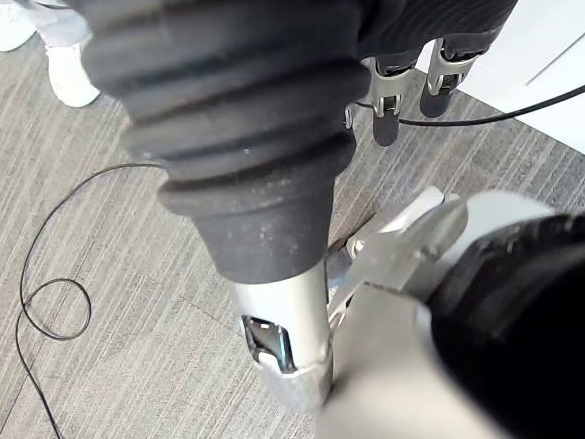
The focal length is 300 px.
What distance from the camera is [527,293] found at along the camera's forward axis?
0.085 metres

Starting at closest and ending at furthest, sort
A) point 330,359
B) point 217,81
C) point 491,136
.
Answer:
point 217,81, point 330,359, point 491,136

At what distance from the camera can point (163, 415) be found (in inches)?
25.25

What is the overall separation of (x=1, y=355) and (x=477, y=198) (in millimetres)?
1005

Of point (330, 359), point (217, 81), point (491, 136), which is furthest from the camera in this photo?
point (491, 136)

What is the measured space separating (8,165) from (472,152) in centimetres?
101.5

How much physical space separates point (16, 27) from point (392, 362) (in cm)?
103.2

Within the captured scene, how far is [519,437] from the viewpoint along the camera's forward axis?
0.060 m

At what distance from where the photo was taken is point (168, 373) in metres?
0.643

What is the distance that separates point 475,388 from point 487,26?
0.106 meters

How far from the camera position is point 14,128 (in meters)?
0.695

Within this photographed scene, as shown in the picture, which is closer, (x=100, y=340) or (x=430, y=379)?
(x=430, y=379)

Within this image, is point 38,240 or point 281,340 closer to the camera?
point 281,340

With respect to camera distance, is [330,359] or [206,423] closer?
[330,359]

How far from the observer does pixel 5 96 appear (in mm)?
699

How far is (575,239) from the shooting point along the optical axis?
80 mm

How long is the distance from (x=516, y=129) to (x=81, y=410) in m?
1.100

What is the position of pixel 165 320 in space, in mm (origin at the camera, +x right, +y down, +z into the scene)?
(-274, 219, 646)

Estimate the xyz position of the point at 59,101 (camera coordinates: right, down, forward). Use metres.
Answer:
(-0.525, -0.266, 0.686)

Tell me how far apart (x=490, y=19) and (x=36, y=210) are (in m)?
0.876

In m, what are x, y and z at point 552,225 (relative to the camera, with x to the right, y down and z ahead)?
(0.072, 0.002, 0.084)

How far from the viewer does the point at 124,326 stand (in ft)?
2.154

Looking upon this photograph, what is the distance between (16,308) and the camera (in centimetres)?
68.6
